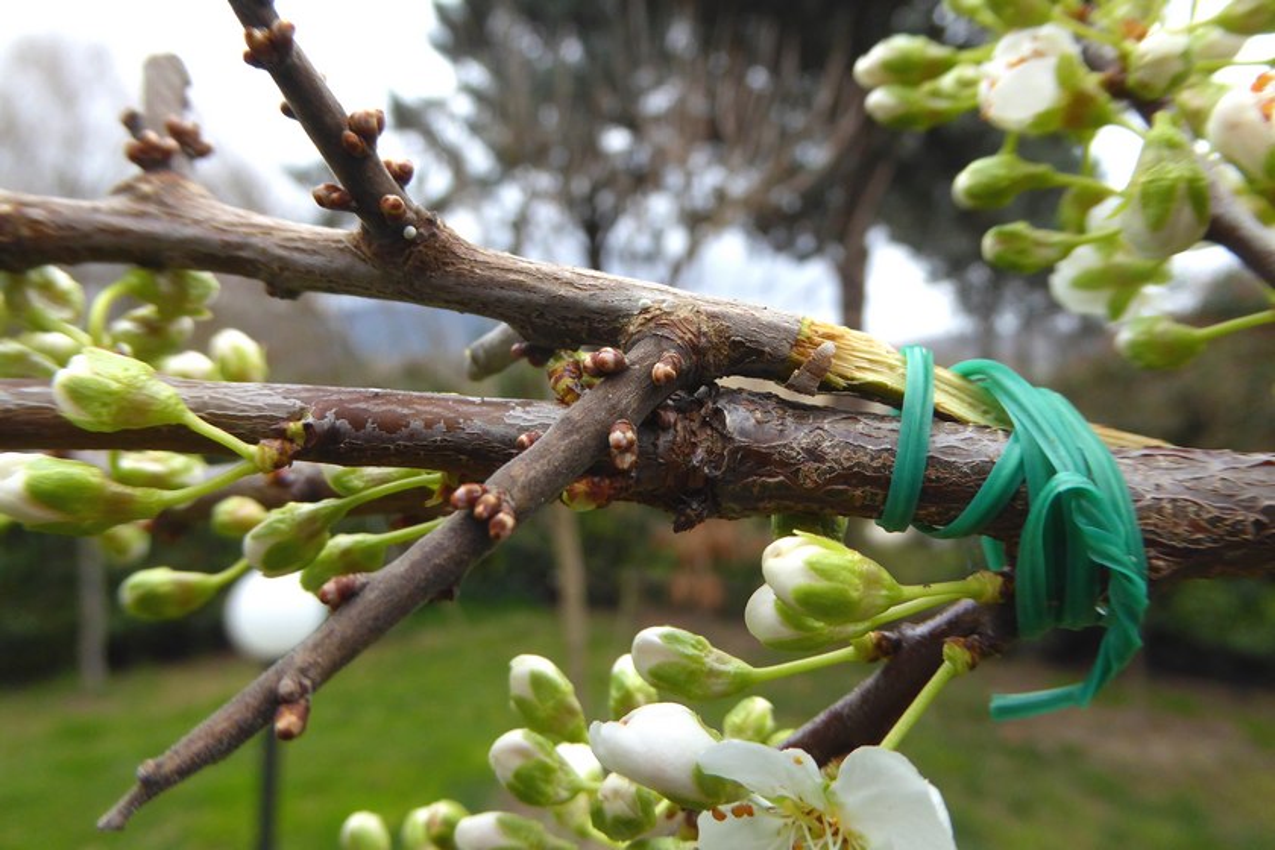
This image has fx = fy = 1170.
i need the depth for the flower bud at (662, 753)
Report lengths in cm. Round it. Maybe 13 centimeters.
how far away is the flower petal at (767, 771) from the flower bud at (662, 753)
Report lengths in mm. Roughly 11 millimeters.
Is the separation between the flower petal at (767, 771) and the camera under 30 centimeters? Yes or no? yes
